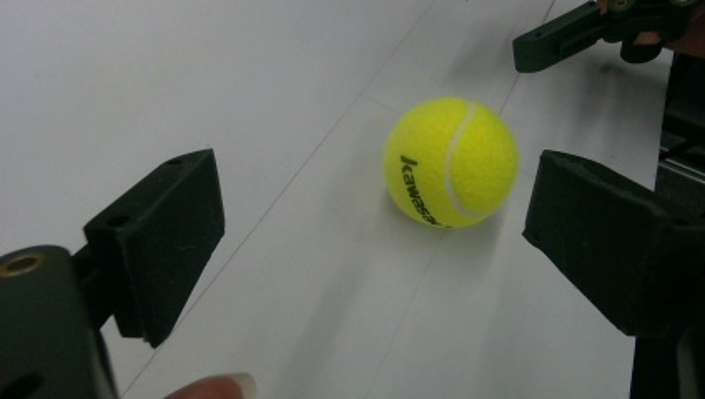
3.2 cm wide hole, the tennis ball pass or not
No
